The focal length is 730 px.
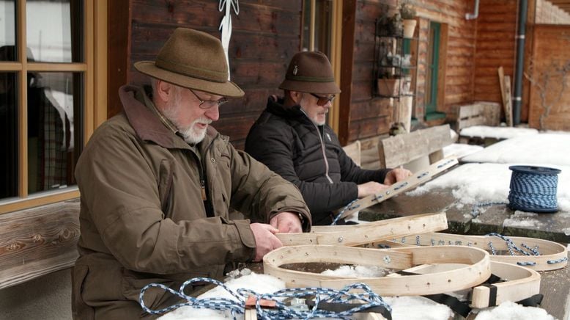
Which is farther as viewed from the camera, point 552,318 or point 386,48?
point 386,48

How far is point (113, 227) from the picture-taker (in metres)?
2.29

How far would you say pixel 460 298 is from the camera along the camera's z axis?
2.06m

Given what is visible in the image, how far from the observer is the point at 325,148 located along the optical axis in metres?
4.21

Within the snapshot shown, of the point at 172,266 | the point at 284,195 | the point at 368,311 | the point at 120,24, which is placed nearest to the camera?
the point at 368,311

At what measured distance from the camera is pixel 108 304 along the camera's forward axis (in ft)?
8.00

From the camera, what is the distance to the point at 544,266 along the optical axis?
242 centimetres

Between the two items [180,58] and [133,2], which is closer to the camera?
[180,58]

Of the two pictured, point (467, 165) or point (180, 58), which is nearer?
point (180, 58)

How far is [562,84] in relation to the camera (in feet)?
44.4

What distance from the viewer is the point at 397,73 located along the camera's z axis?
7.12 meters

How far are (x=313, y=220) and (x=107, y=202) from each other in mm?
1885

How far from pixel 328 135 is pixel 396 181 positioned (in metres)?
0.51

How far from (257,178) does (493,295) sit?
1.37 m

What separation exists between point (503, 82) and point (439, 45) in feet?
7.86

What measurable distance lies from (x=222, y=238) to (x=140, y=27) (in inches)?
67.6

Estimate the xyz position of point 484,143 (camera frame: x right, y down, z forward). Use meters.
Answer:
(3.22, -0.27, 11.86)

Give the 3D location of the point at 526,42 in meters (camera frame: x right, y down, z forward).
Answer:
(4.52, -2.20, 13.75)

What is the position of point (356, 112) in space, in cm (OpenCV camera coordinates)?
(64, -43, 661)

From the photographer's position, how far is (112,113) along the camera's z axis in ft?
11.7

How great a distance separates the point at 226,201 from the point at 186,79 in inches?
21.7

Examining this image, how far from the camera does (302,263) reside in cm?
248

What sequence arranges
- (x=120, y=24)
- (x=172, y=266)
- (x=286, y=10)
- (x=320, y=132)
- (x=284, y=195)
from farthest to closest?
1. (x=286, y=10)
2. (x=320, y=132)
3. (x=120, y=24)
4. (x=284, y=195)
5. (x=172, y=266)
